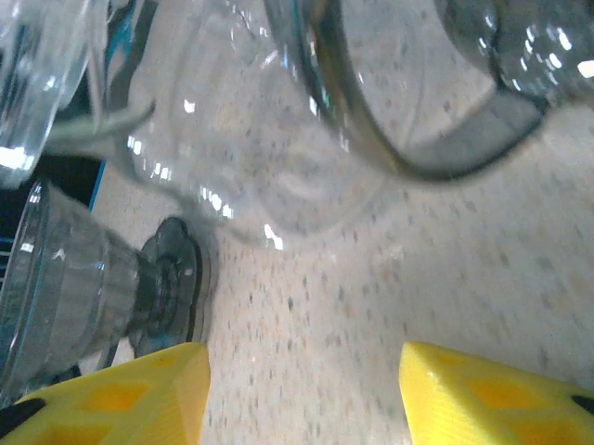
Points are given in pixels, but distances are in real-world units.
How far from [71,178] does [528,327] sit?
0.549m

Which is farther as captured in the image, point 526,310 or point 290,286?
point 290,286

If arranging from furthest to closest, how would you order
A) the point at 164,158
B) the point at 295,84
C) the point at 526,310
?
the point at 164,158
the point at 295,84
the point at 526,310

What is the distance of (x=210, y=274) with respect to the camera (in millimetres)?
198

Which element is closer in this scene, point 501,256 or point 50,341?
point 501,256

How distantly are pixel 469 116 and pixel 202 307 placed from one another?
152 millimetres

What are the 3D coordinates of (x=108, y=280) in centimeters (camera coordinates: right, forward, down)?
(-8.8, 16.7, 2.5)

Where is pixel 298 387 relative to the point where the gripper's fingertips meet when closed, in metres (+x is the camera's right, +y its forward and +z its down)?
(-0.001, 0.043, 0.026)

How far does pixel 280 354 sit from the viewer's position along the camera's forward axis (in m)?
0.147

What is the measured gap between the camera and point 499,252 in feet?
0.307

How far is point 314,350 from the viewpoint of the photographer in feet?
0.439

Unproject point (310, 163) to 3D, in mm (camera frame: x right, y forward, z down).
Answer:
(5, 154, -27)

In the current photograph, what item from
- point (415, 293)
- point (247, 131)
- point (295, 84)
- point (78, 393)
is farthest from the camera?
point (247, 131)

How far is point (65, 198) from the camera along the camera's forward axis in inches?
6.52

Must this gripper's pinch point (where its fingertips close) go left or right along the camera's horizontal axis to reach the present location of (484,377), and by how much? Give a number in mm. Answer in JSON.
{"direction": "right", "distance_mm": 35}

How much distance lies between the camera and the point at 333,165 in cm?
14.4

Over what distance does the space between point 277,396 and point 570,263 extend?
11.0 cm

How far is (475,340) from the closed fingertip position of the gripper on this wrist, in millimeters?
45

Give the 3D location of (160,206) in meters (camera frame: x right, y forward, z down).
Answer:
(-0.105, 0.275, -0.015)

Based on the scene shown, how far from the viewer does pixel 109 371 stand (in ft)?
0.243

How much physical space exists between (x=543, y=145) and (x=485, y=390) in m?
0.062

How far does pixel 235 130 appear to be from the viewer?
210 mm

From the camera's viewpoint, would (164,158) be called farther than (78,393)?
Yes

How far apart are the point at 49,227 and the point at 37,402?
103 millimetres

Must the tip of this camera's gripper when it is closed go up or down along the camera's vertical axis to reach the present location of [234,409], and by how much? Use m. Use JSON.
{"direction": "down", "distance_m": 0.047}

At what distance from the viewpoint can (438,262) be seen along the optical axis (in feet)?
0.345

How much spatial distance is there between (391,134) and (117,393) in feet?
0.357
